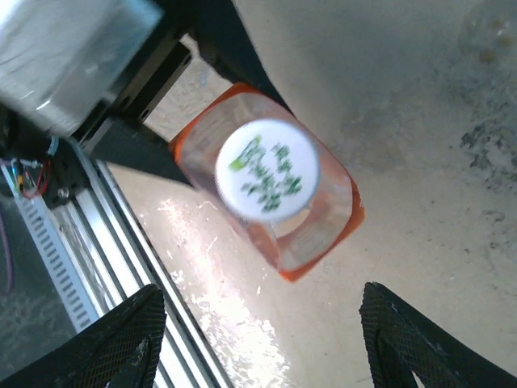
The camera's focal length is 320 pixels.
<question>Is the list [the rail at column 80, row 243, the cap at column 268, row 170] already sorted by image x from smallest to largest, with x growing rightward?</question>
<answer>Yes.</answer>
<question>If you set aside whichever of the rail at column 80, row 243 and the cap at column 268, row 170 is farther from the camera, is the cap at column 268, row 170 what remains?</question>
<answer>Yes.</answer>
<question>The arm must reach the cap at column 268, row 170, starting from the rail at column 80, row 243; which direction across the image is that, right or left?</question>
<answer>Right.</answer>
